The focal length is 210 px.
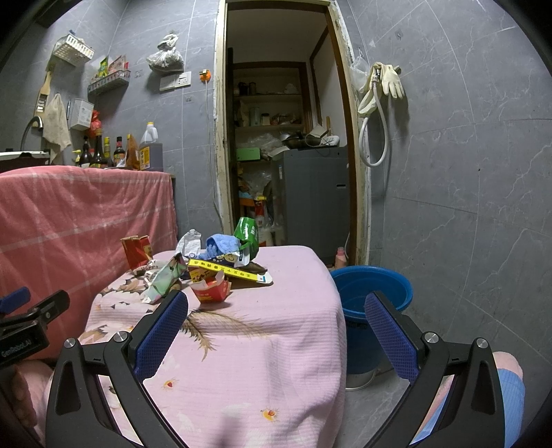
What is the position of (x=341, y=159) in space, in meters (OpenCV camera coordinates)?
(0.468, -0.489, 1.366)

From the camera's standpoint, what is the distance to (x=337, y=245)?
1490mm

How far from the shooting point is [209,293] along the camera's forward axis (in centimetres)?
28.9

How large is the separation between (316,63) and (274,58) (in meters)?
0.498

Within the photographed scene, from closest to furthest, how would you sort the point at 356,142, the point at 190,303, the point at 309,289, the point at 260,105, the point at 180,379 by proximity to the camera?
the point at 180,379 → the point at 190,303 → the point at 309,289 → the point at 356,142 → the point at 260,105

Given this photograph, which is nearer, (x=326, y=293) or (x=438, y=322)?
(x=326, y=293)

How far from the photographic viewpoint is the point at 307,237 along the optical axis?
1444 mm

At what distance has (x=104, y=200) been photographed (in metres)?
0.387

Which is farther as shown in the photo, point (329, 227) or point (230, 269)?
point (329, 227)

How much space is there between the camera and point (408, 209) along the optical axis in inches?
32.86

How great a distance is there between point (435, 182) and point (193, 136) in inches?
42.10

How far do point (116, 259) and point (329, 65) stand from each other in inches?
79.50

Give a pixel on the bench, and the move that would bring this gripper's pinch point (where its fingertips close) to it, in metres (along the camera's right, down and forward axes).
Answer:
(276, 344), offset (0.002, 0.105, 0.105)

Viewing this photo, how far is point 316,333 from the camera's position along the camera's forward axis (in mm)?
246

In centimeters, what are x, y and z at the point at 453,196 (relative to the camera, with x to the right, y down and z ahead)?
(64.2, -12.0, 55.0)

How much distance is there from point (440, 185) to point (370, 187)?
42.7cm

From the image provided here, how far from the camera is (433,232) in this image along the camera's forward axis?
2.229ft

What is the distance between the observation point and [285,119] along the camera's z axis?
2.116 m
